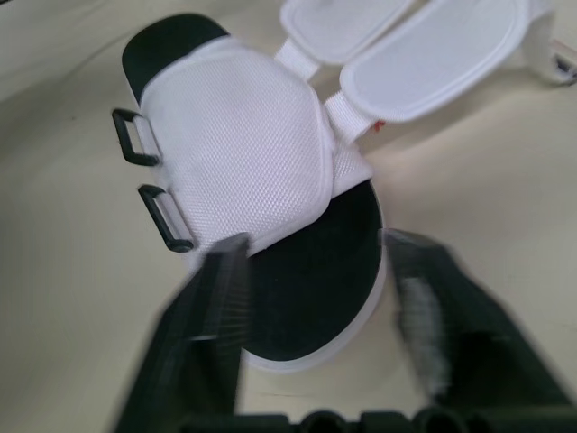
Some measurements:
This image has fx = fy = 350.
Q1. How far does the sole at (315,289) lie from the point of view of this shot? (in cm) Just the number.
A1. 14.5

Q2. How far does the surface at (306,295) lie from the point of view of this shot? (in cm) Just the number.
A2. 14.4

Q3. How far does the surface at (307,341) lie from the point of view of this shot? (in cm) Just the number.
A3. 13.6

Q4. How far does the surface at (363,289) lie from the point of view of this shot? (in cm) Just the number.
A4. 14.3

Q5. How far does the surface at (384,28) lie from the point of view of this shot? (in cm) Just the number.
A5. 16.2

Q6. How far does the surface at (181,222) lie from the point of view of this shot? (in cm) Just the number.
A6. 15.0

